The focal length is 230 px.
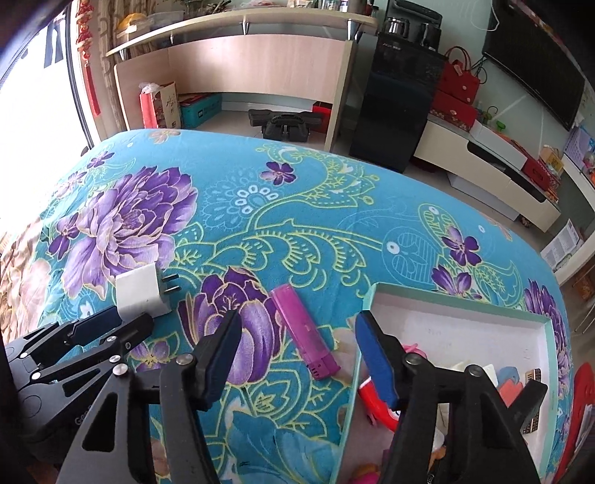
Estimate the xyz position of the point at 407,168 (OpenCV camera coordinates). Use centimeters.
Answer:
(64.1, -50.9, 114.0)

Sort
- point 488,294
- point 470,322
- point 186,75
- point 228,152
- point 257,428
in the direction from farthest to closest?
point 186,75, point 228,152, point 488,294, point 470,322, point 257,428

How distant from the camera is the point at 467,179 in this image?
0.984 meters

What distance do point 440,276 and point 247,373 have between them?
0.209 m

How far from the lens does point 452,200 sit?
282 mm

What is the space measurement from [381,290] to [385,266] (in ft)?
0.150

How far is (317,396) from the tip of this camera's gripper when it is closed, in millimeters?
68

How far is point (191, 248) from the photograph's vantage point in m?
0.201

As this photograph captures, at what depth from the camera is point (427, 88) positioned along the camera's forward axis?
2.278ft

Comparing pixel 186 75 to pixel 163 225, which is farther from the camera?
pixel 186 75

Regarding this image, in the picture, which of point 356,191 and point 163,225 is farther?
point 356,191

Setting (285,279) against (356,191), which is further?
(356,191)

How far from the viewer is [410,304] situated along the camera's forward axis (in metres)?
0.177

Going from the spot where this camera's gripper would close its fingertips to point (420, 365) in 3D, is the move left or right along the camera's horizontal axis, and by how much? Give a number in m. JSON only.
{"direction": "right", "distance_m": 0.044}

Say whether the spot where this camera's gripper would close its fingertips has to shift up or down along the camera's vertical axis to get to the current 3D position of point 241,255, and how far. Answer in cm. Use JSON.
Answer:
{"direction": "up", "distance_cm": 3.7}

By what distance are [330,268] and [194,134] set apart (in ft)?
1.094

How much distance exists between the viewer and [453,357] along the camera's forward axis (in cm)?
15.7

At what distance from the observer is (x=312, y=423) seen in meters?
0.129

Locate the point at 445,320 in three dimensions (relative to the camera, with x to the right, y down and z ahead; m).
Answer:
(0.142, 0.062, 0.178)

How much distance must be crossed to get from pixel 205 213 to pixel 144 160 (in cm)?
19.1

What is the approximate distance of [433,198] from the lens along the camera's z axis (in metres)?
0.275

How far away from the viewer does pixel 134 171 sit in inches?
10.54

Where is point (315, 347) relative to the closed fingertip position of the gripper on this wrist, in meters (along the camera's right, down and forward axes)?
(0.012, 0.029, 0.026)

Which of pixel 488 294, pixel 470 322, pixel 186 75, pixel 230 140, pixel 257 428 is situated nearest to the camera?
pixel 257 428

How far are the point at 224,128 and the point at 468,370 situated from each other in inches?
59.44

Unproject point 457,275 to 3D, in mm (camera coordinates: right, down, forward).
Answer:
(182, 22, 209)

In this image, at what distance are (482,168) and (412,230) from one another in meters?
1.207
